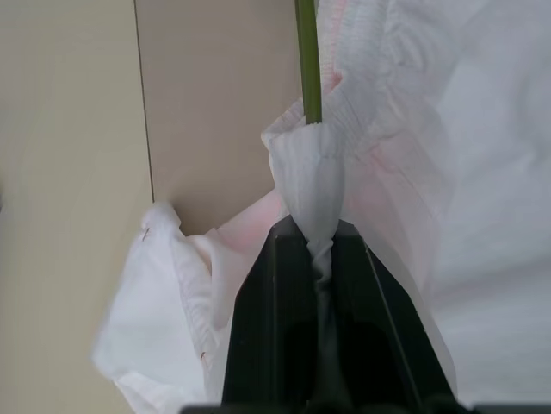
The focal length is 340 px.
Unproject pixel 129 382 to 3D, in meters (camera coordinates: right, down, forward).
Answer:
(-0.099, 0.118, 0.229)

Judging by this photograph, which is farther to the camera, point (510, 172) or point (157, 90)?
point (157, 90)

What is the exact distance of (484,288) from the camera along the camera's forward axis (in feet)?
0.59

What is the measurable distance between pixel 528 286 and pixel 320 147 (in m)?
0.17

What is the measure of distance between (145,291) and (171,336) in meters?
0.04

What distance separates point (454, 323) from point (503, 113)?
0.390 feet

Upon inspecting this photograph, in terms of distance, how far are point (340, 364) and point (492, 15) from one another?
21.9 centimetres

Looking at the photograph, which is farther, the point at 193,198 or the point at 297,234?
the point at 193,198

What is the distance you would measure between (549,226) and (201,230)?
20.6cm

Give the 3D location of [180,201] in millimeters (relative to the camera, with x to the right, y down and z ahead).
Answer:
(-71, -5, 252)

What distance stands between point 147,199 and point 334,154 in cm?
22.2

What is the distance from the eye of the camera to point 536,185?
17.8cm

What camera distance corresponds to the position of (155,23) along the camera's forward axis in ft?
0.94

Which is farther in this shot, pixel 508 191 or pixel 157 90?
pixel 157 90

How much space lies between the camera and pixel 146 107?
0.915 feet

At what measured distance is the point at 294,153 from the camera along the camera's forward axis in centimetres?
7.6

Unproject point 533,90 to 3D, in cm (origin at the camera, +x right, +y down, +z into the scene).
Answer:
(14.1, -6.4, 18.3)

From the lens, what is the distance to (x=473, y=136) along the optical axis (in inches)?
7.52

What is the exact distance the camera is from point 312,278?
68 millimetres

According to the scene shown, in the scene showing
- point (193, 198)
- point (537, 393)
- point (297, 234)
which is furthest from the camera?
point (193, 198)

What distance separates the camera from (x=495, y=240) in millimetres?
182

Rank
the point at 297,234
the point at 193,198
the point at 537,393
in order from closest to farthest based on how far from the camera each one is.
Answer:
1. the point at 297,234
2. the point at 537,393
3. the point at 193,198

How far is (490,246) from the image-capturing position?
18.3 cm
